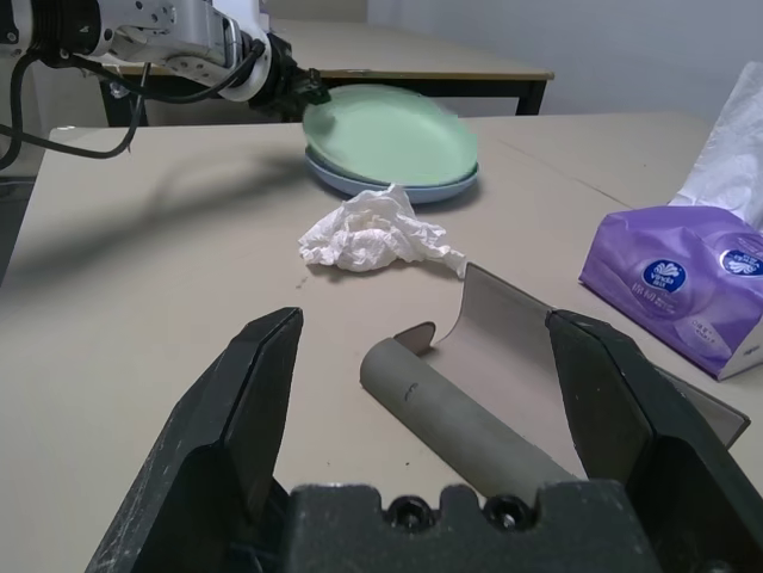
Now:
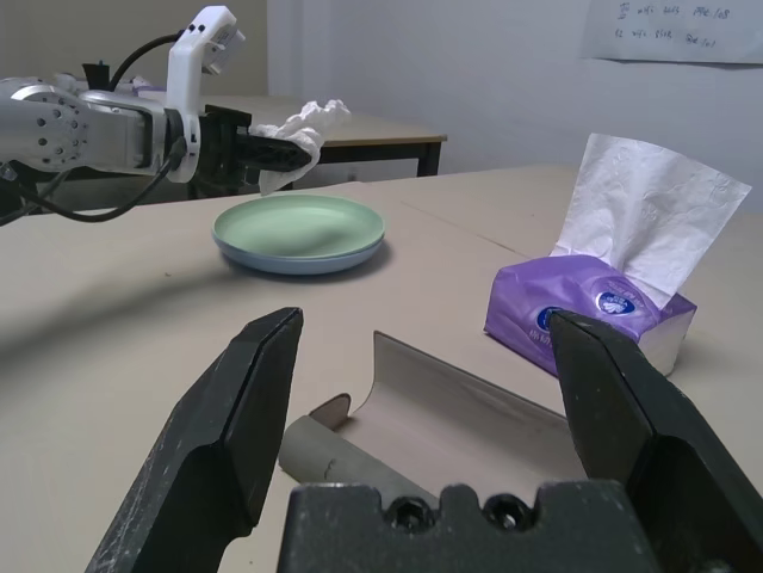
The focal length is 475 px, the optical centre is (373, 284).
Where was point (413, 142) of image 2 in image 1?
[514, 79]
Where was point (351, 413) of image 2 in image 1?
[433, 343]
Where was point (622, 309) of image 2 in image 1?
[752, 271]
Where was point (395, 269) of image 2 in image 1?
[487, 207]
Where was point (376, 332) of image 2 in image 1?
[469, 264]
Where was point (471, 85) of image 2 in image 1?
[589, 17]
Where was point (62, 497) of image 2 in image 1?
[163, 380]
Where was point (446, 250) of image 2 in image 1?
[544, 193]
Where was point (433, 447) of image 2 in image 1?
[515, 387]
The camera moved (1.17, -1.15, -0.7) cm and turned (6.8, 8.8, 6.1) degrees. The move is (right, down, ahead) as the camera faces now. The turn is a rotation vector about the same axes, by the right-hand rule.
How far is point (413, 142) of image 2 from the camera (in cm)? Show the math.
Match in image 1: (514, 79)
Lens distortion: small
Corrected for the turn = (514, 79) rotated by (-6.8, -8.8, -6.1) degrees = (415, 139)
Disparity in y = 139 − 142 = -3 px, too small to triangulate
Estimated depth ≈ 142.3 cm
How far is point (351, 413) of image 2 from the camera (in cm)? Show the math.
Match in image 1: (433, 343)
Lens distortion: small
Corrected for the turn = (433, 343) rotated by (-6.8, -8.8, -6.1) degrees = (369, 398)
Disparity in x = 369 − 351 = 18 px
Pixels from centre = 369 − 373 = -4 px
Depth = (focal length × move right − pixels from centre × move ahead) ÷ disparity = (475 × 1.17 − (-4) × (-0.7)) ÷ 18 = (555.75 − 2.8) ÷ 18 = 552.95 ÷ 18 = 30.7 cm
